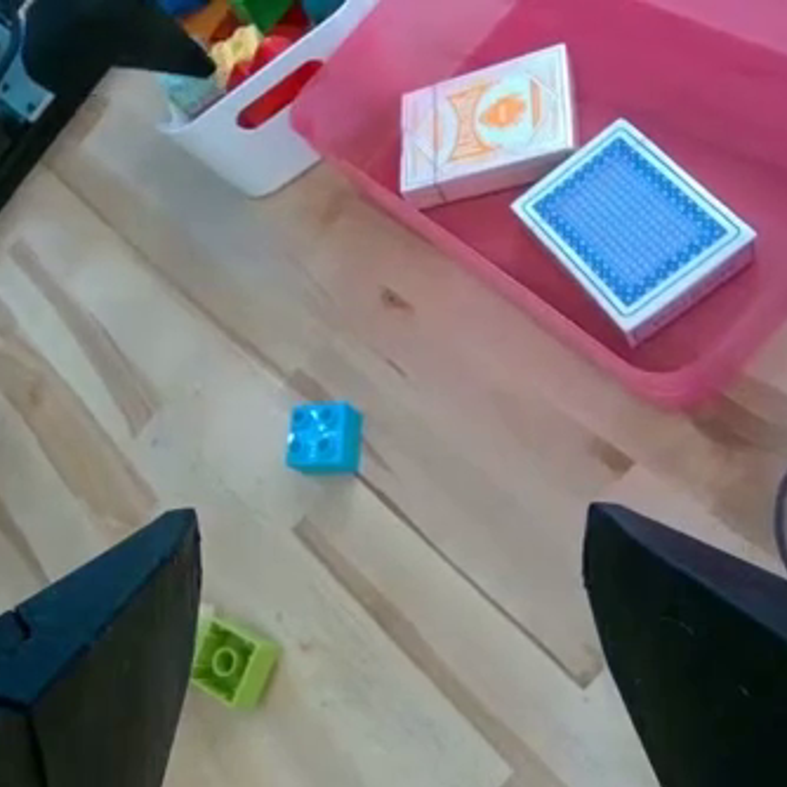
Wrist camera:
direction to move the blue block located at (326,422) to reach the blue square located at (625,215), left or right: right
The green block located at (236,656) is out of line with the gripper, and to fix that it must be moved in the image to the right.
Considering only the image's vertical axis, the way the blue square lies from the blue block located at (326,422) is up.
